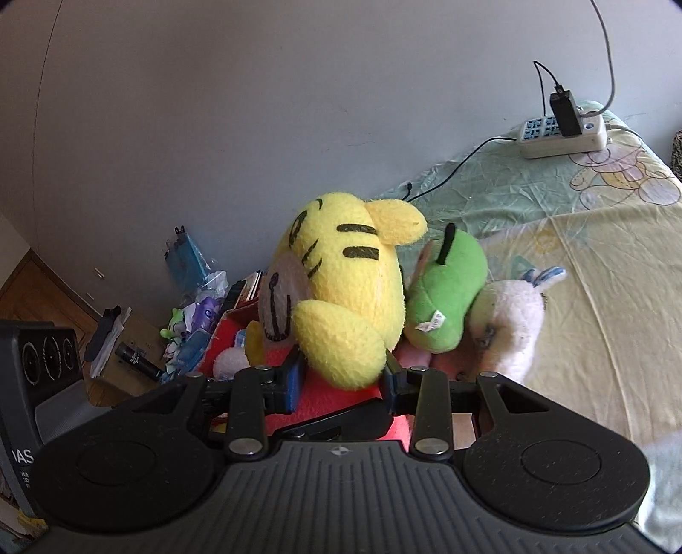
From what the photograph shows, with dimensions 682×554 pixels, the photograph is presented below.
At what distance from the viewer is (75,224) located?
1.21 m

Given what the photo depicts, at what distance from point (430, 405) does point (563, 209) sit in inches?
15.87

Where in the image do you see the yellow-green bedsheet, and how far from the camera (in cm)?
(605,298), 23.7 cm

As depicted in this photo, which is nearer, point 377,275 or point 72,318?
point 377,275

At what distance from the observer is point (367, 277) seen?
0.410ft

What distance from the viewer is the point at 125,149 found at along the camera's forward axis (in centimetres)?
80.5

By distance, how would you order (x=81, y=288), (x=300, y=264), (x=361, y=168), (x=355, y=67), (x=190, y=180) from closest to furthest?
1. (x=300, y=264)
2. (x=355, y=67)
3. (x=361, y=168)
4. (x=190, y=180)
5. (x=81, y=288)

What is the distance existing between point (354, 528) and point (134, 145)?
43.17 inches

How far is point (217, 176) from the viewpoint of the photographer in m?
0.82

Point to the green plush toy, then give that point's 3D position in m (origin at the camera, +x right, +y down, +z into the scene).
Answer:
[448,298], at (0.090, 0.019, 0.258)

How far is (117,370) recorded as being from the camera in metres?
1.05

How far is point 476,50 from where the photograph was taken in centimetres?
44.8

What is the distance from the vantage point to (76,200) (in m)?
1.06

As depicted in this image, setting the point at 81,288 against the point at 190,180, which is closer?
the point at 190,180

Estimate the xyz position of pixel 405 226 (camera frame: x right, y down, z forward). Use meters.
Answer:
(0.027, -0.021, 0.133)

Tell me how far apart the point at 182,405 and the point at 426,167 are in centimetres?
69.6

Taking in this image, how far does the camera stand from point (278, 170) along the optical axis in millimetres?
765

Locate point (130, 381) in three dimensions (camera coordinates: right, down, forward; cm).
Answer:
(-89.8, 44.8, 108.5)

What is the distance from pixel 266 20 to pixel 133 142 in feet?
1.95
